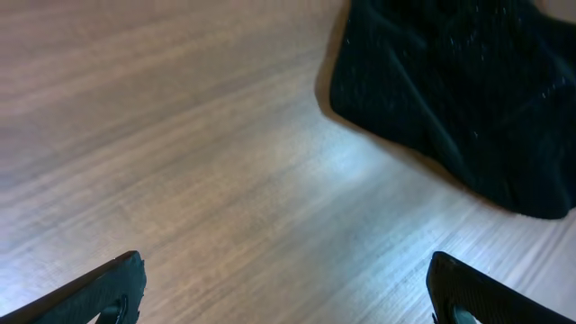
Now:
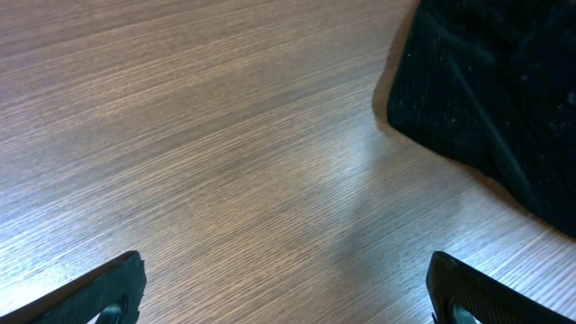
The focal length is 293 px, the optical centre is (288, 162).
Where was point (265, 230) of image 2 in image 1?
[211, 227]
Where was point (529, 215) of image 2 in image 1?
[464, 189]
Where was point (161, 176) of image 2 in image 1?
[89, 179]
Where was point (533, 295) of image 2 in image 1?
[470, 262]
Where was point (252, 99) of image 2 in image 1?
[189, 90]
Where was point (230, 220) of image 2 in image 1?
[173, 220]
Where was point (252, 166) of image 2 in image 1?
[193, 161]
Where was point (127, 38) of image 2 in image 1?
[35, 24]
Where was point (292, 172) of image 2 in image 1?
[237, 164]
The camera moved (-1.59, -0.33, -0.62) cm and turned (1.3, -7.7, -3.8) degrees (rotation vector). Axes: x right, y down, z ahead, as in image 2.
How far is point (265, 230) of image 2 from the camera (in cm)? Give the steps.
Match in image 1: (211, 227)
Lens distortion: small
With the camera's turn undone = (211, 227) rotated by (-1.3, 7.7, 3.8) degrees = (247, 228)
Disparity in x = 247 - 265 = -18 px
Pixels from centre = 247 - 288 = -41 px
Depth = (focal length × move right - pixels from centre × move ahead) / disparity = (293 × (-1.59) - (-41) × (-0.62)) / (-18) = (-465.87 - 25.42) / (-18) = -491.29 / (-18) = 27.3 cm
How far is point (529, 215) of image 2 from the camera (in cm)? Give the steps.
Match in image 1: (464, 189)
Lens distortion: small
With the camera's turn undone = (464, 189) rotated by (-1.3, 7.7, 3.8) degrees = (521, 213)
Disparity in x = 521 - 529 = -8 px, too small to triangulate
Depth ≈ 36.2 cm
